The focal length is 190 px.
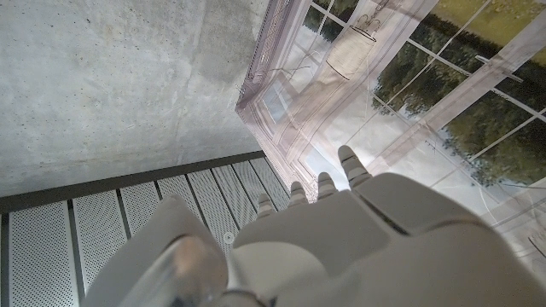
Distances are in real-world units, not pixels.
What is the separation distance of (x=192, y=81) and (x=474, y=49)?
1.014 m

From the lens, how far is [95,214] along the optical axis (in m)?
1.009

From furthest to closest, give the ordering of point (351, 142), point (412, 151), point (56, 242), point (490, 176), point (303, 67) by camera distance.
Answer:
point (56, 242), point (303, 67), point (351, 142), point (412, 151), point (490, 176)

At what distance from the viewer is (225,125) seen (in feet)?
4.510

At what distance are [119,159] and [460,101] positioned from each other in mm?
1433

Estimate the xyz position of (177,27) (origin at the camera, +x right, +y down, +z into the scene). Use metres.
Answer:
(-0.370, -0.483, 0.765)

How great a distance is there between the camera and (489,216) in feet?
1.147

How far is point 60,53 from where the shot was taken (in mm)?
635

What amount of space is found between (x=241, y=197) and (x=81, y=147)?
964mm

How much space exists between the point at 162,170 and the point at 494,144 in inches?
59.79

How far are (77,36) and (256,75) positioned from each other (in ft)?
2.119

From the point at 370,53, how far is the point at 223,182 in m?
1.260

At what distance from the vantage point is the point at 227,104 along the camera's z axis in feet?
4.020

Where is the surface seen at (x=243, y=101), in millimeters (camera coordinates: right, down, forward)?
(-135, -279, 1010)

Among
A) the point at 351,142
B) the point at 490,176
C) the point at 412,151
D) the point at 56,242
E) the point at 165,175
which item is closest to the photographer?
the point at 490,176

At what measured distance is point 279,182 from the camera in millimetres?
1788

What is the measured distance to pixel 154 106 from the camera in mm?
961

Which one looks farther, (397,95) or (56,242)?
(56,242)

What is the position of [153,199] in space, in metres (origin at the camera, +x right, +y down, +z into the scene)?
(-0.723, 0.241, 1.185)

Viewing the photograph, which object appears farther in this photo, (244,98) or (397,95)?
(244,98)

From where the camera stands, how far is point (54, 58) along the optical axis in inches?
25.08

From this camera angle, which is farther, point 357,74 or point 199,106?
point 199,106

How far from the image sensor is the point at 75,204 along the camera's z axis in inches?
39.18
